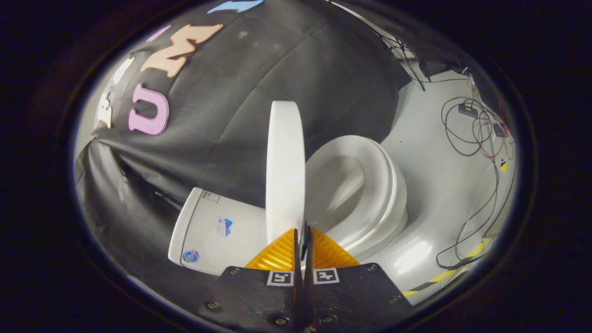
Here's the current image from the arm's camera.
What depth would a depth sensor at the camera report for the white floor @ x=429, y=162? 497 mm.
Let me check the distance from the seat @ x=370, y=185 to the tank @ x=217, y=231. 445 mm.
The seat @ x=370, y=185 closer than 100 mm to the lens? No.
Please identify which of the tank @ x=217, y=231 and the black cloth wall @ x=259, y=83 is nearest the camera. The tank.
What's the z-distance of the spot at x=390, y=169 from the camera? 248 mm.
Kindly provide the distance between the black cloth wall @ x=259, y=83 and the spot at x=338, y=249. 652 mm.
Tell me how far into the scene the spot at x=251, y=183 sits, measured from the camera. 814 mm.
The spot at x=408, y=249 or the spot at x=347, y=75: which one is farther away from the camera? The spot at x=347, y=75.
